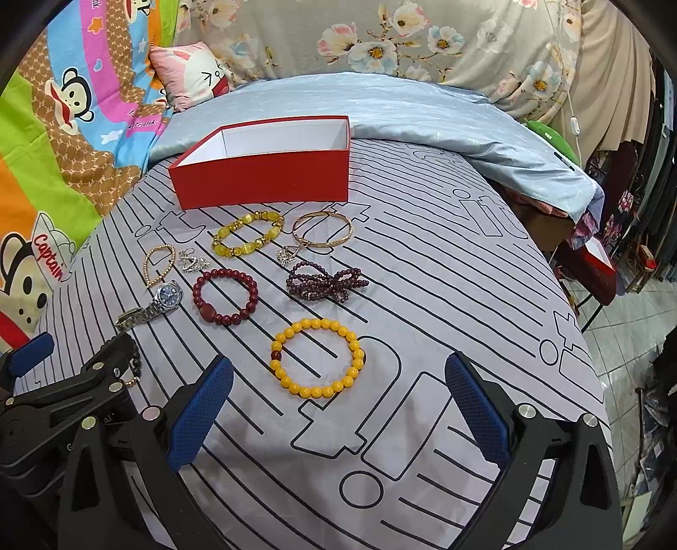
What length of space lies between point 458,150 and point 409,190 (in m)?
0.253

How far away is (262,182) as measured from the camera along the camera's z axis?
10.86 inches

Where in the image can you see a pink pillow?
(191, 74)

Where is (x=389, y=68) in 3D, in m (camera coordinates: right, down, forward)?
(0.225, -0.987, 0.881)

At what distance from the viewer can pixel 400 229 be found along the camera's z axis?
26.7 centimetres

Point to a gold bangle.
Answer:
(322, 231)

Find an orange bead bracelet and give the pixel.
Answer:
[317,358]

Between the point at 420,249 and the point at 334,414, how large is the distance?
6.75 inches

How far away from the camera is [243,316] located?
196 millimetres

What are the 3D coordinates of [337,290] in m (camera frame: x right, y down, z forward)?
(-0.002, 0.005, 0.211)

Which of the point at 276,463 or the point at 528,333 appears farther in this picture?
the point at 528,333

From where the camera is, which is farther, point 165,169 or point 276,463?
point 165,169

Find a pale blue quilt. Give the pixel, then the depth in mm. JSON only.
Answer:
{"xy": [423, 114], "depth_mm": 543}

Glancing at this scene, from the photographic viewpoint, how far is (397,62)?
0.850m

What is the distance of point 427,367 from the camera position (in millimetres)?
171

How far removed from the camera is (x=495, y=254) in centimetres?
24.3

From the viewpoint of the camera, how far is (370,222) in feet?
0.898

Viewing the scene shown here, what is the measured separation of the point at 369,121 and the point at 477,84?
921 millimetres

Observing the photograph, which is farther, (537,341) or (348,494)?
(537,341)

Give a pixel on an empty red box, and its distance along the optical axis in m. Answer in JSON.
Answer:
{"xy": [261, 179], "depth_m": 0.273}

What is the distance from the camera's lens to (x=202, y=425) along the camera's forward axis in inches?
3.02

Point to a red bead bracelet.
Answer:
(223, 297)

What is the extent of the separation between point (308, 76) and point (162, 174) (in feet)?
2.885
